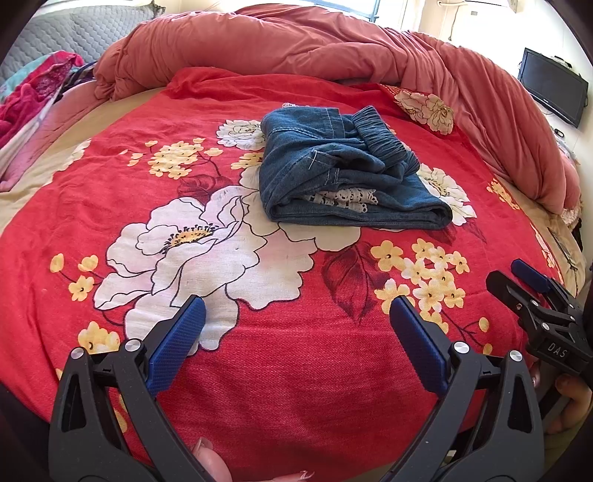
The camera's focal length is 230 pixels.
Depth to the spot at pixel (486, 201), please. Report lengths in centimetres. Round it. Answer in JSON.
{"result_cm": 28}

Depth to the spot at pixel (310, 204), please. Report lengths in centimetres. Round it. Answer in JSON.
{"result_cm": 17}

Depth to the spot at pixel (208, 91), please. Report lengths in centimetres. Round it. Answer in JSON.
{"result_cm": 40}

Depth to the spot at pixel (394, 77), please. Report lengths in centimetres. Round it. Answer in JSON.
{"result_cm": 46}

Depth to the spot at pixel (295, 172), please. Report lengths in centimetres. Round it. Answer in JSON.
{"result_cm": 15}

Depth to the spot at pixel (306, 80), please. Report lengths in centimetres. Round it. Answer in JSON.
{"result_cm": 45}

